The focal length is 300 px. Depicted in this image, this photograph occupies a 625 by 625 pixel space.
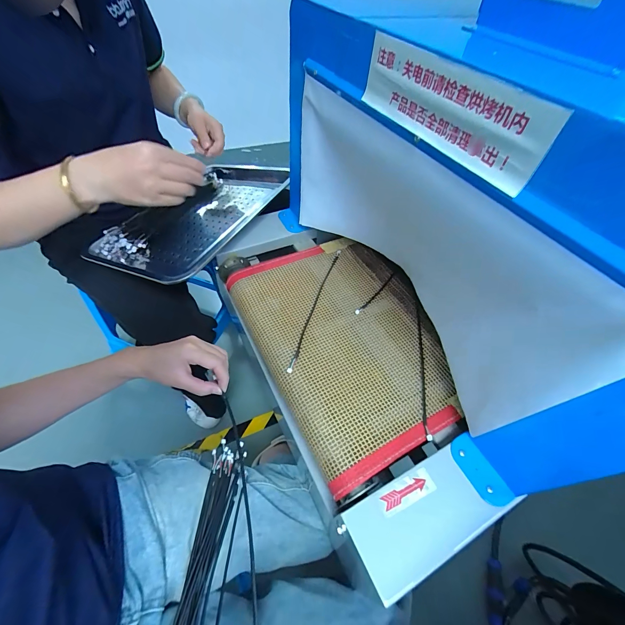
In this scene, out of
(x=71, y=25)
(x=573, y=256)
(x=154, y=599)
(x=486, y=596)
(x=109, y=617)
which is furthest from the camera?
(x=486, y=596)

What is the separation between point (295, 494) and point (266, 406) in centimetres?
52.3

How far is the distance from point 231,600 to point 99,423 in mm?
747

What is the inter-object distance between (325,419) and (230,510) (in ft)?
0.608

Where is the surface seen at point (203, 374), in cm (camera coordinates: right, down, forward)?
(-13.5, 7.7, 37.9)

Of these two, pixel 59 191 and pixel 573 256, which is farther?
pixel 59 191

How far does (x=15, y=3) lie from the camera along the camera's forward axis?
0.439m

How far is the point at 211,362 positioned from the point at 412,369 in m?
0.290

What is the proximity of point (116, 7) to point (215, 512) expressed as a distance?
2.851ft

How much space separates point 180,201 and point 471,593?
1.042 metres

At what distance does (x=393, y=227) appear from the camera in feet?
1.549

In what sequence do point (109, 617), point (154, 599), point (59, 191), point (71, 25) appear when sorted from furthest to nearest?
point (71, 25)
point (59, 191)
point (154, 599)
point (109, 617)

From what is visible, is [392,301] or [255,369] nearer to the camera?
[392,301]

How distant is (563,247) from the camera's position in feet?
0.720

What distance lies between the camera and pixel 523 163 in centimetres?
22.5

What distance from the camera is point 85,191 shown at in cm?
38.3

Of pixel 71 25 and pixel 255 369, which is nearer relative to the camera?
pixel 71 25

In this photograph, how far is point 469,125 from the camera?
0.831ft

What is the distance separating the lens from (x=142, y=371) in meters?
0.371

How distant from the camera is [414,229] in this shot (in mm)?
435

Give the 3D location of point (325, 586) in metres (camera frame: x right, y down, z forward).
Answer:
(0.018, 0.383, 0.426)

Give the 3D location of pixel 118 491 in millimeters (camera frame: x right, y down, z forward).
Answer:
(-242, 223, 380)

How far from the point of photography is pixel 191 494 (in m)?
0.420
